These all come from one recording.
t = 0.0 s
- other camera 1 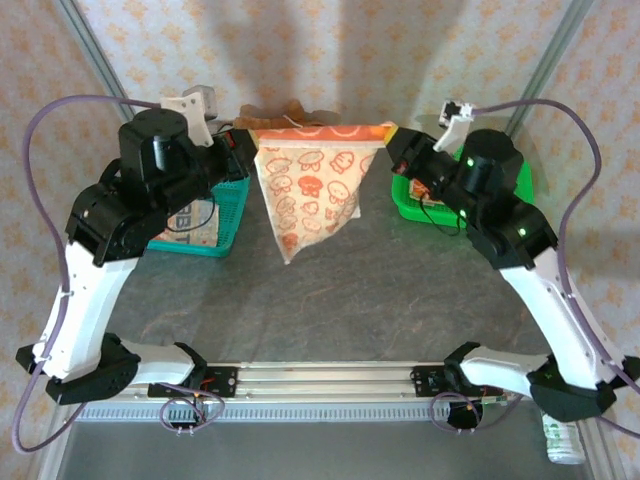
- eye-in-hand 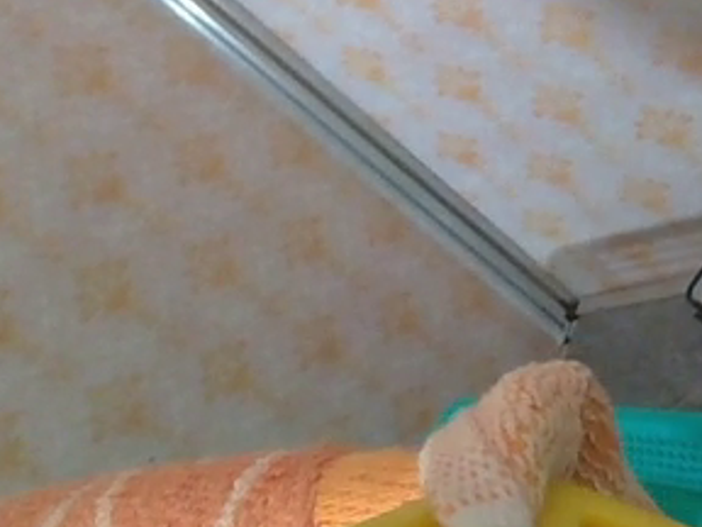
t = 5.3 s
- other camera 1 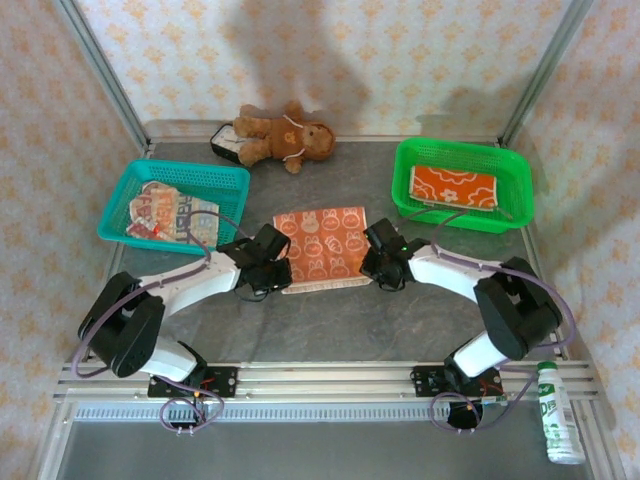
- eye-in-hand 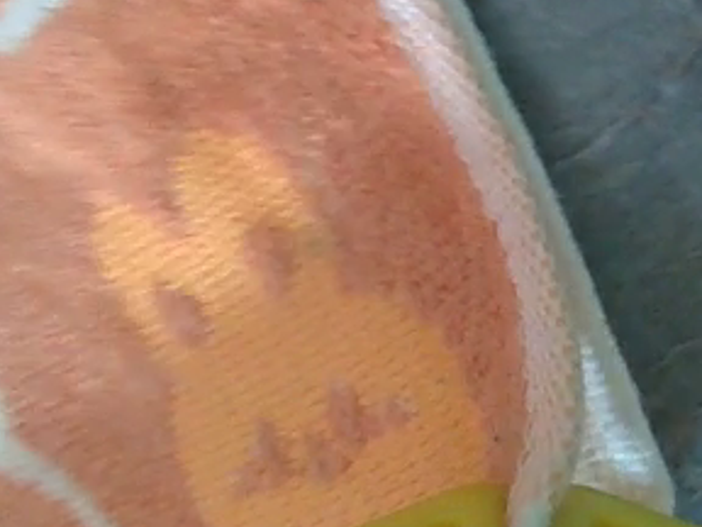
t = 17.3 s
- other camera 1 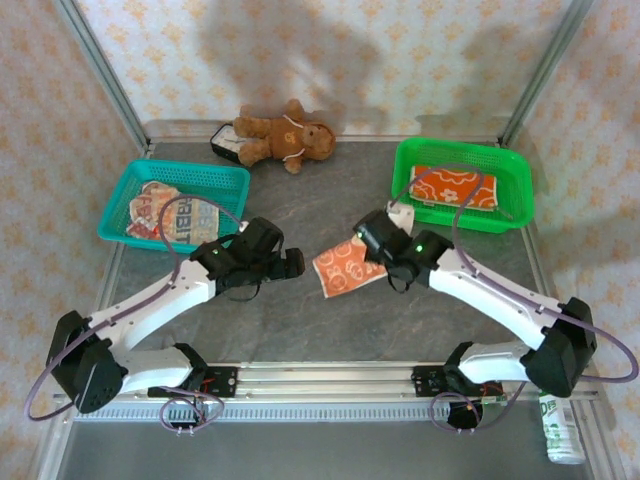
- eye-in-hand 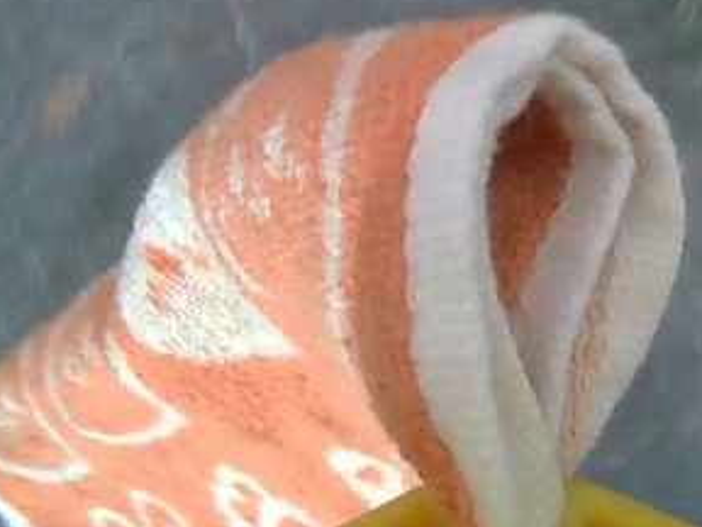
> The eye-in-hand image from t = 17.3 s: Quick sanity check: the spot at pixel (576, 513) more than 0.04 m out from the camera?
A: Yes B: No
A: Yes
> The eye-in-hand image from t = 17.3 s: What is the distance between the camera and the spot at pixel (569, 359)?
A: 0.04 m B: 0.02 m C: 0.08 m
C: 0.08 m
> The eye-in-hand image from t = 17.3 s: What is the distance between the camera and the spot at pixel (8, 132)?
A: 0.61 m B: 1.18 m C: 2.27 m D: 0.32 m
D: 0.32 m
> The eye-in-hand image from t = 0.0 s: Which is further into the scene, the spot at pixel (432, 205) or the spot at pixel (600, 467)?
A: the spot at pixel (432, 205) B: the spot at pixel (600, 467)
A: the spot at pixel (432, 205)
